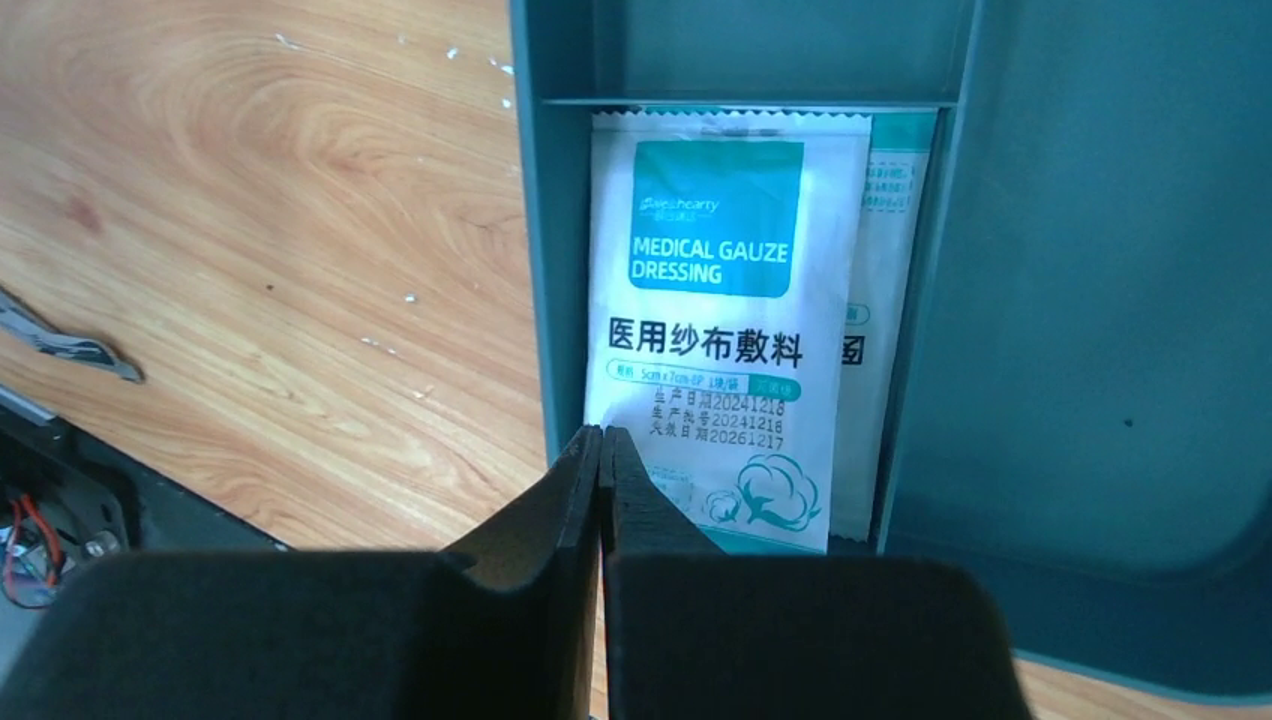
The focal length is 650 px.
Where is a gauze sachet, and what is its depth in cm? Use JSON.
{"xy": [726, 188], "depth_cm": 13.3}
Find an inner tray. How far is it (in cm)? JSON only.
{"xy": [1074, 473], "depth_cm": 14.0}
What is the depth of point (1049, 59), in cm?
11.3
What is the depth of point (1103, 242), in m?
0.121
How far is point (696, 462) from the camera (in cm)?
14.4
